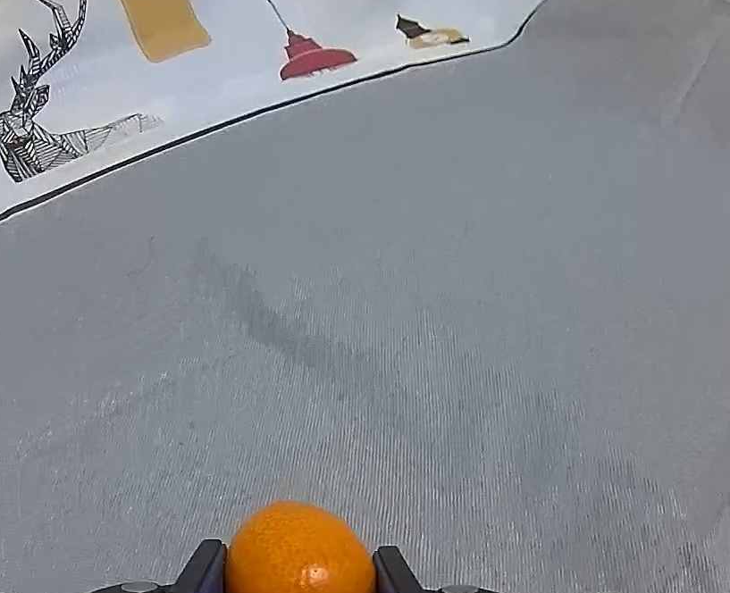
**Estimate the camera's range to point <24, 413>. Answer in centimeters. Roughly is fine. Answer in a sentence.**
That's 23 cm.

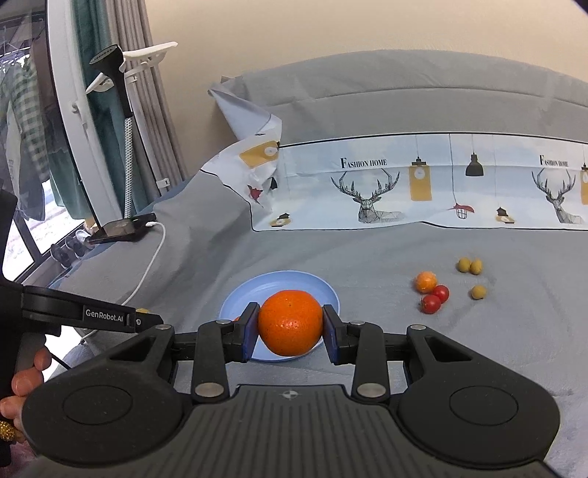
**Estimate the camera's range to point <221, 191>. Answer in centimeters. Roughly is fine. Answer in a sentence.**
That's 63 cm.

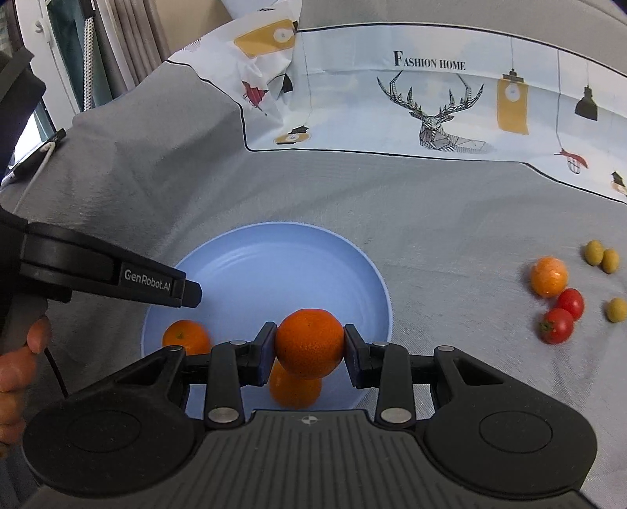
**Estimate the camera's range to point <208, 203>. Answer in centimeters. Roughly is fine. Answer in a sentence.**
That's 36 cm.

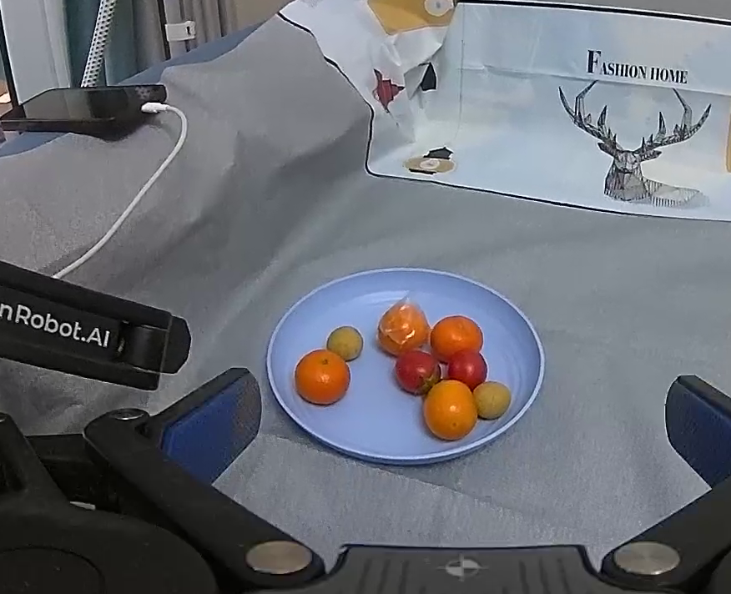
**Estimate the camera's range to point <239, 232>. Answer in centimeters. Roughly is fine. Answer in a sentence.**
That's 53 cm.

